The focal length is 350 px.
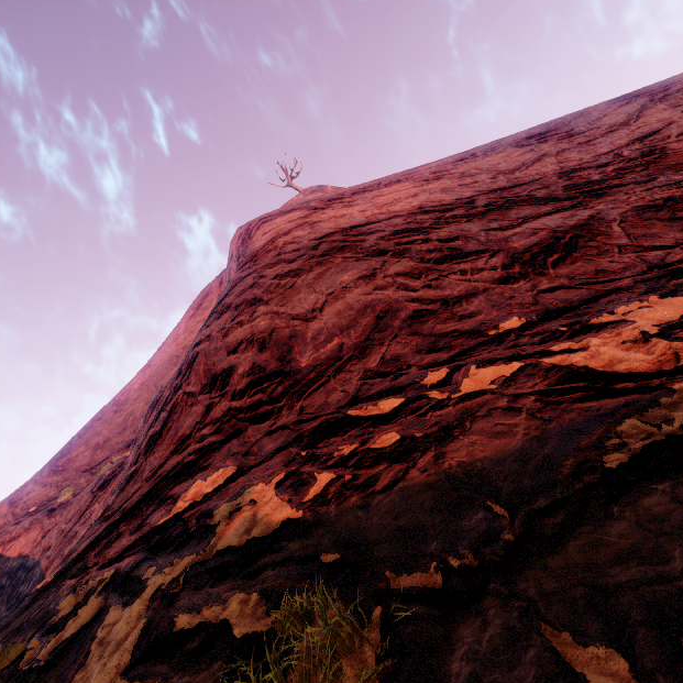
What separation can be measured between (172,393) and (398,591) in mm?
5400

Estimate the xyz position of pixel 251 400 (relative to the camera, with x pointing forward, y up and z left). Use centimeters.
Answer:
(411, -70, 106)

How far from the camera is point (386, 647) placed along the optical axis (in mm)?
1050

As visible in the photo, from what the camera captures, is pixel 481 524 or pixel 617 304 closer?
pixel 481 524

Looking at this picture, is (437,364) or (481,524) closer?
(481,524)

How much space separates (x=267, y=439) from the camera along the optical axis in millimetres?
3148

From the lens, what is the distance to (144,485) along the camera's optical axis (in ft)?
13.7

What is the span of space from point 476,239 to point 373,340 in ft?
7.31

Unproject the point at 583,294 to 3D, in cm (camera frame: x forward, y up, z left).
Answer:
(321, 43, -220)

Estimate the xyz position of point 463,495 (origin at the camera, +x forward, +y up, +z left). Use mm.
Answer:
(1475, -646, -511)

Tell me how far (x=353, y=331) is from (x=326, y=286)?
3.68ft

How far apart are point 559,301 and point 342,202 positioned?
7129 millimetres

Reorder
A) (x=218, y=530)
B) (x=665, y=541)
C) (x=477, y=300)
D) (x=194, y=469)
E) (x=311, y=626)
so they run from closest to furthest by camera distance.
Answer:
(x=665, y=541) → (x=311, y=626) → (x=218, y=530) → (x=194, y=469) → (x=477, y=300)

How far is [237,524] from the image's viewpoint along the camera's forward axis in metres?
2.11

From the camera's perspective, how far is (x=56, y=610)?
8.16 feet

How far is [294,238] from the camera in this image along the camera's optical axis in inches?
299

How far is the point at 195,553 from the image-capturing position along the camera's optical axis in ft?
6.65

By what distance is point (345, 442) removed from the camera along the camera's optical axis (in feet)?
7.90

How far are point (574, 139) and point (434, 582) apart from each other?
1086cm

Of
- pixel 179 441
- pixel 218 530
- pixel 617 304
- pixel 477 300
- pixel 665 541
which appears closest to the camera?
pixel 665 541

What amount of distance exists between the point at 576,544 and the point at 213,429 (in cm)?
373

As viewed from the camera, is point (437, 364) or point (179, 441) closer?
point (437, 364)

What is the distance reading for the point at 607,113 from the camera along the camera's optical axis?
9273 millimetres
